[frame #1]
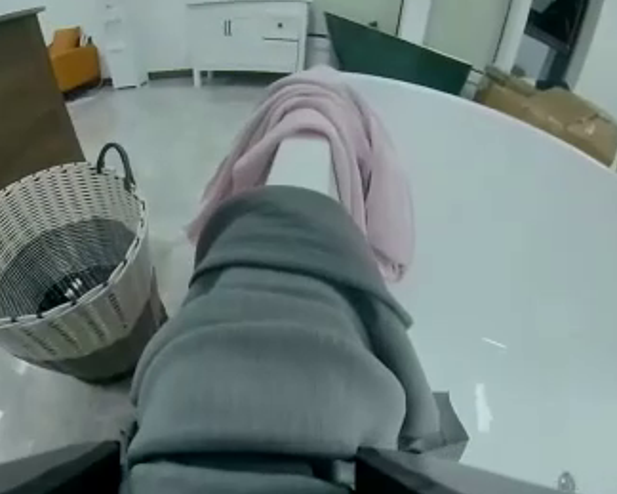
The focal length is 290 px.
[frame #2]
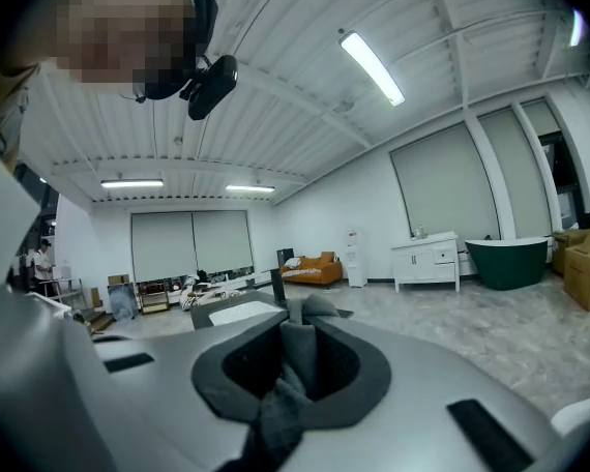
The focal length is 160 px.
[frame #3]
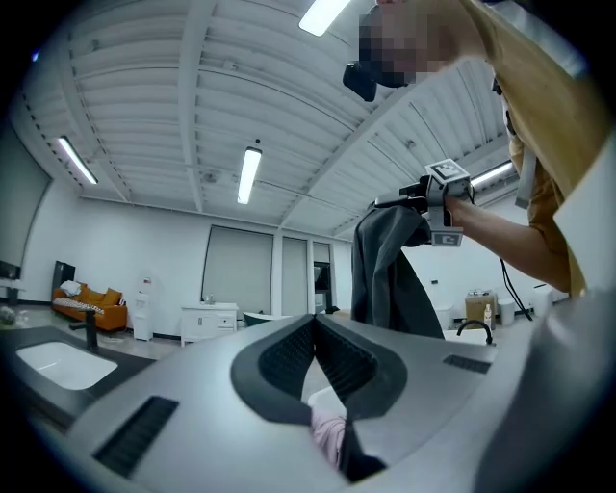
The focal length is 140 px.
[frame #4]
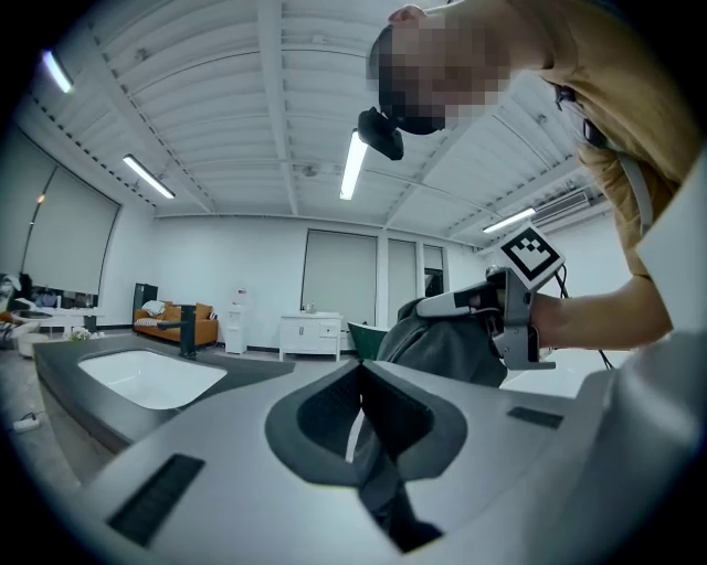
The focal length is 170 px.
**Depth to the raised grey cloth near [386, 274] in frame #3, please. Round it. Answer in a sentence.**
It's about 0.2 meters away.

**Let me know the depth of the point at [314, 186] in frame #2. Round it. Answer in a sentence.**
I'd estimate 4.2 meters.

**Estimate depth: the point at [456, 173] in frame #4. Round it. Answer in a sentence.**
It's roughly 2.0 meters from the lens.

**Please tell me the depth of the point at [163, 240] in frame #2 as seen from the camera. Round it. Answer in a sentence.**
I'd say 3.7 meters.

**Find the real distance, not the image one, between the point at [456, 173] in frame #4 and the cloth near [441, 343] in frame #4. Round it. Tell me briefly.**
Close to 2.8 meters.

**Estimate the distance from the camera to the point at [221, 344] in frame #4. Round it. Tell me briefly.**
2.6 meters from the camera.

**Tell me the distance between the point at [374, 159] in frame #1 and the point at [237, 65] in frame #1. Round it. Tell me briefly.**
Approximately 2.7 meters.

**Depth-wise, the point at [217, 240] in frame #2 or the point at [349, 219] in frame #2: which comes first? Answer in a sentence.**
Pretty sure it's the point at [349, 219] in frame #2.

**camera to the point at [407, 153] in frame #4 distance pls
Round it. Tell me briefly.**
1.8 meters.

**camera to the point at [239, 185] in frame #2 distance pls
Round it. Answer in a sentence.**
It's roughly 3.2 meters from the lens.

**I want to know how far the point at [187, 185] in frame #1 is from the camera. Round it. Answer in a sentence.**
It's about 1.2 meters away.

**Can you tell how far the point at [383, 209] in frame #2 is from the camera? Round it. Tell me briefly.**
2.8 meters from the camera.

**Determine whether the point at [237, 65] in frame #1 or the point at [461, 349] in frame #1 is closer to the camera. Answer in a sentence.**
The point at [461, 349] in frame #1 is nearer the lens.

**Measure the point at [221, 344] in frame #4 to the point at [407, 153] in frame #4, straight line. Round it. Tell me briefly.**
Roughly 4.5 meters in a straight line.

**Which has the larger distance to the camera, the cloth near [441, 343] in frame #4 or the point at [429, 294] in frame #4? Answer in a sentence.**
The farther one is the point at [429, 294] in frame #4.

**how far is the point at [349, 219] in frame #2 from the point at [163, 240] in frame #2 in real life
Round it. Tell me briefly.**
Around 5.0 meters, point to point.

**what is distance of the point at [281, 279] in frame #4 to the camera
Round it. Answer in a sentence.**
I'd say 3.1 meters.

